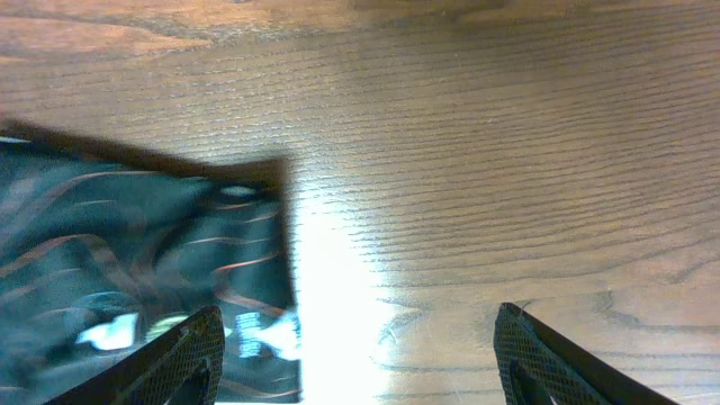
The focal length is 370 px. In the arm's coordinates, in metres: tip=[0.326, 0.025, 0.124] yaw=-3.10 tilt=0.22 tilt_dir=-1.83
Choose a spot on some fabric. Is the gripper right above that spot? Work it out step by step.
Fabric: pixel (136, 246)
Going straight down, the gripper lands at: (343, 209)
Error right in the picture: about -0.126 m
Error up in the picture: about -0.020 m
Picture right, in the arm's axes = (cos(yaw), sin(yaw)) = (cos(-3.10), sin(-3.10)) = (-0.999, -0.042)
Picture up, in the arm's axes = (-sin(yaw), cos(yaw)) = (0.042, -0.999)
Move = error right * picture right + error up * picture up = -0.126 * (-0.999, -0.042) + (-0.020) * (0.042, -0.999) = (0.125, 0.025) m
Target = tip + move = (0.326, 0.025) + (0.125, 0.025) = (0.451, 0.050) m
Length of the move = sqrt(0.125^2 + 0.025^2) = 0.127 m
Lined up (within 0.02 m)? 0.127 >= 0.02, so no
